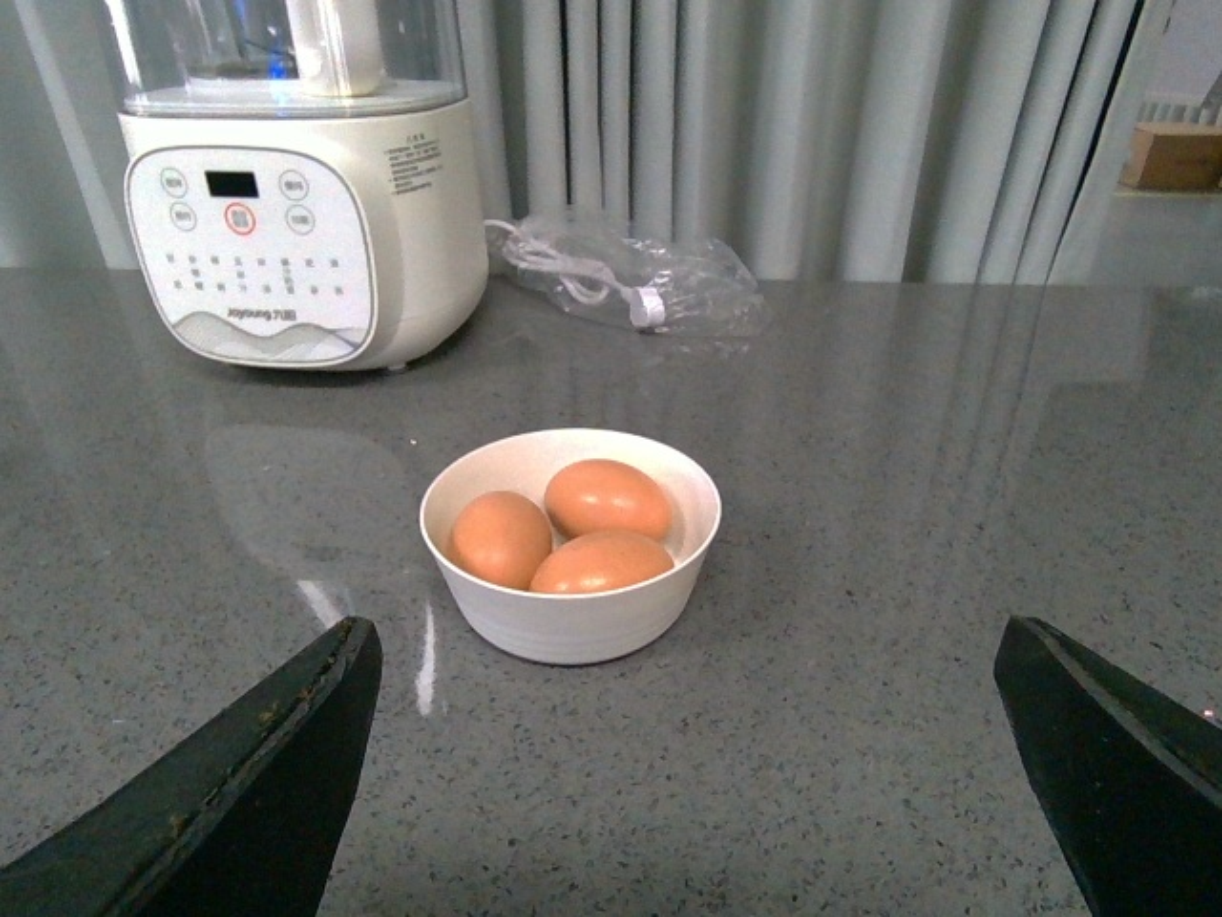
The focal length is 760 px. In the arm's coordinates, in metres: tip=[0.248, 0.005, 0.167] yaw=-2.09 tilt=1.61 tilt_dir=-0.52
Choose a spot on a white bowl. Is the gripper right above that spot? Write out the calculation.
White bowl: pixel (604, 625)
Where the gripper would land: below the picture
Offset right in the picture ≈ -0.014 m
Offset up in the picture ≈ 0.134 m
Picture right, in the arm's axes = (cos(yaw), sin(yaw)) = (cos(-2.09), sin(-2.09)) = (-0.496, -0.868)
Picture up, in the arm's axes = (-sin(yaw), cos(yaw)) = (0.868, -0.496)
Move = offset right × picture right + offset up × picture up = -0.014 × (-0.496, -0.868) + 0.134 × (0.868, -0.496) = (0.123, -0.054) m
Goal = tip + move = (0.248, 0.005) + (0.123, -0.054) = (0.371, -0.049) m
Length of the move = √(0.123² + (-0.054)²) = 0.134 m
Lined up (within 0.02 m)? 0.134 ≥ 0.02, so no
